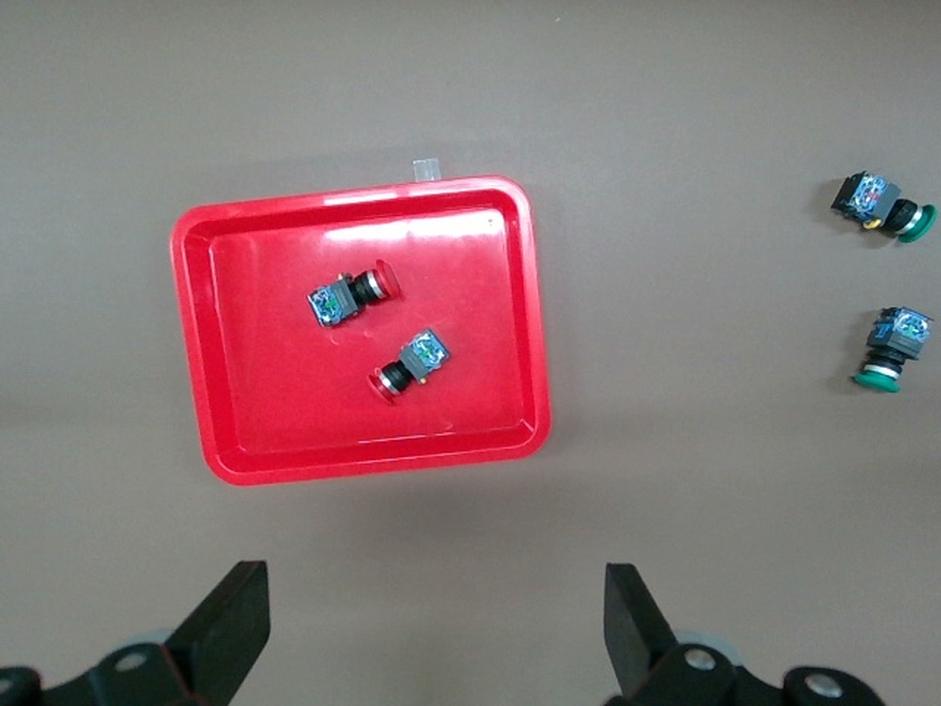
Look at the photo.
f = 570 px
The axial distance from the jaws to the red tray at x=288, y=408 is 40.0cm.
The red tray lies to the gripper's left.
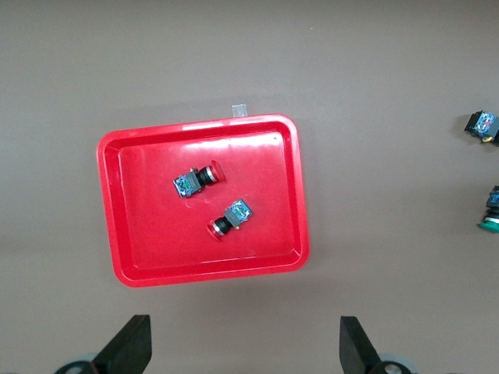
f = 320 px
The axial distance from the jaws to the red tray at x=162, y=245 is 39.7cm.
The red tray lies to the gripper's left.
